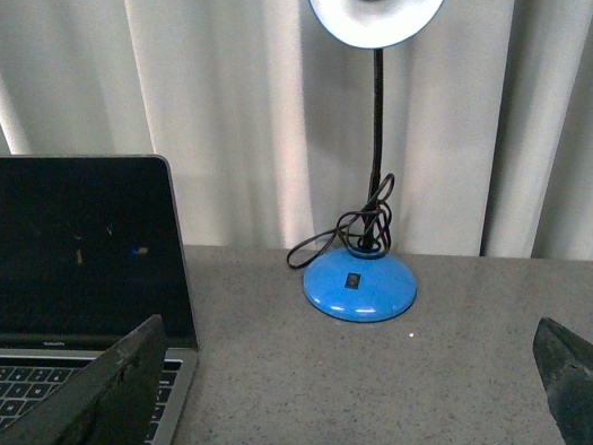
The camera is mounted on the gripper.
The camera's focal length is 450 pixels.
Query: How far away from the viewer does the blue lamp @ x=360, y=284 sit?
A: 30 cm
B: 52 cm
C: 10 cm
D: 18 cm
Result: B: 52 cm
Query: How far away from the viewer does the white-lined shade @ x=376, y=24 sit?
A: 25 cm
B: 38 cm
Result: B: 38 cm
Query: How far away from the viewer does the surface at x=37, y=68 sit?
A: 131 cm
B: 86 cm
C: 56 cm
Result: C: 56 cm
